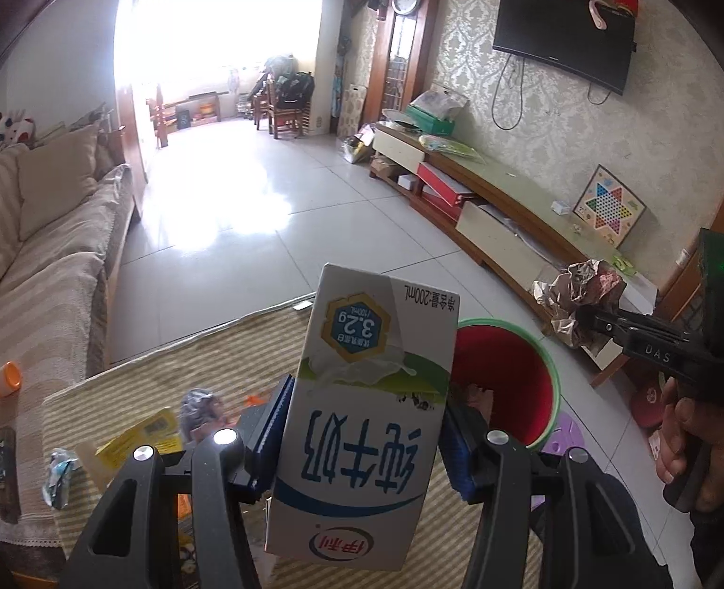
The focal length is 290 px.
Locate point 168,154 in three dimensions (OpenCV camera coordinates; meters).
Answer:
(-1.956, -1.455, 2.212)

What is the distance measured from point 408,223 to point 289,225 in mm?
619

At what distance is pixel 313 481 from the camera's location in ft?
0.25

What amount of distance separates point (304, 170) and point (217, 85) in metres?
2.90

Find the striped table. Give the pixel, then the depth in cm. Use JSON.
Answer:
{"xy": [163, 384], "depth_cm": 29.4}

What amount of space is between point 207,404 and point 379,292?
9.10 inches

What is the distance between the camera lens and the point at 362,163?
2101 mm

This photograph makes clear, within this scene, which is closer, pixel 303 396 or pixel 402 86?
pixel 303 396

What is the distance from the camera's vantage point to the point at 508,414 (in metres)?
0.49

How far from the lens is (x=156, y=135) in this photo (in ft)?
7.35

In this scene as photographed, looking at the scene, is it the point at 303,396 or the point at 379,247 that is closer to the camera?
the point at 303,396

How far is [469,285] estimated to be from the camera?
1.21 metres

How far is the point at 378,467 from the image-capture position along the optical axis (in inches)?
3.09

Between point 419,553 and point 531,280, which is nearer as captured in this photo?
point 419,553

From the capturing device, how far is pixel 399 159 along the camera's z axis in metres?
1.56

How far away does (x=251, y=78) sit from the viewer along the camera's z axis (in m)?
3.17

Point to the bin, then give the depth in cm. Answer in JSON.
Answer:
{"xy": [517, 378], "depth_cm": 47.1}

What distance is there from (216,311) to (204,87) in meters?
3.95

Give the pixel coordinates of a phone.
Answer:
[4, 459]

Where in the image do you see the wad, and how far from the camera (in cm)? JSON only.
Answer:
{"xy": [579, 299], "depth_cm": 19.8}

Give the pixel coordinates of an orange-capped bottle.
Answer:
(2, 378)

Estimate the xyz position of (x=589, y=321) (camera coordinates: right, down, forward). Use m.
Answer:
(0.192, 0.020, 0.189)
